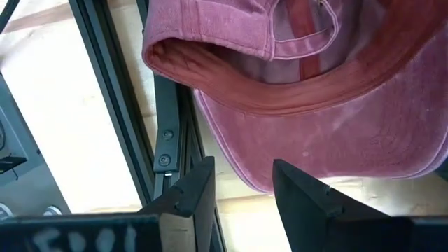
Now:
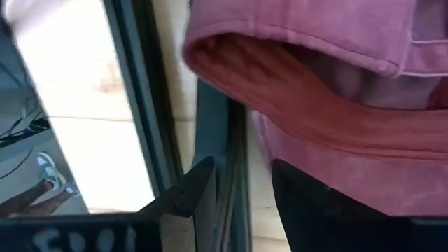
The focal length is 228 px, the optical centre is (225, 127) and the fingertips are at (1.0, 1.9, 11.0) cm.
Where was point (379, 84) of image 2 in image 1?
[268, 68]
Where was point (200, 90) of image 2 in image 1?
[157, 88]
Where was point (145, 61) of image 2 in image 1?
[116, 73]
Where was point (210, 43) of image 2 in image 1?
[159, 51]
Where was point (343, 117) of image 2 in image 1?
[254, 91]
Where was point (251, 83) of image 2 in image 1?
[191, 73]
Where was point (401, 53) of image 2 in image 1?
[270, 46]
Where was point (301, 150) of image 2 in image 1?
[232, 115]
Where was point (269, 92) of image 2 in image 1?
[203, 78]
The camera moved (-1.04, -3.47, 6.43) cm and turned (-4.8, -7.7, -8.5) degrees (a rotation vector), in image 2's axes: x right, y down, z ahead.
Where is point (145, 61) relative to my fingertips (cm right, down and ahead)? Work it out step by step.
Match in image 1: (116, 73)
Lens distortion: small
Without the rotation = (116, 73) rotated by (4.8, 7.7, 8.5) degrees = (159, 43)
Disparity in y = 43 - 61 = -18 px
Pixels from centre = 43 - 127 = -84 px
Depth = (focal length * move down - pixels from centre * move ahead) / disparity = (228 * (-3.47) - (-84) * 6.43) / (-18) = (-791.16 - (-540.12)) / (-18) = -251.04 / (-18) = 13.9 cm
Right of the camera = (x - centre x) * depth / focal length = (145 - 225) * 13.9 / 228 = -4.9 cm
Down from the camera = (y - centre y) * depth / focal length = (61 - 127) * 13.9 / 228 = -4.0 cm
From the fingertips = (right, down, depth) - fingertips = (-4.9, -4.0, 13.9) - (1.0, 1.9, 11.0) = (-5.9, -5.9, 2.9) cm
Between the fingers? no
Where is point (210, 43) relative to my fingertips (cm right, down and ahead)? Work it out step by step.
Match in image 1: (159, 51)
Lens distortion: small, but the point shifts too little to triangulate reliably
Estimated depth: about 9.1 cm
Right of the camera = (x - centre x) * depth / focal length = (210 - 225) * 9.1 / 228 = -0.6 cm
Down from the camera = (y - centre y) * depth / focal length = (43 - 127) * 9.1 / 228 = -3.4 cm
From the fingertips = (right, down, depth) - fingertips = (-0.6, -3.4, 9.1) - (1.0, 1.9, 11.0) = (-1.6, -5.3, -1.9) cm
Between the fingers? no
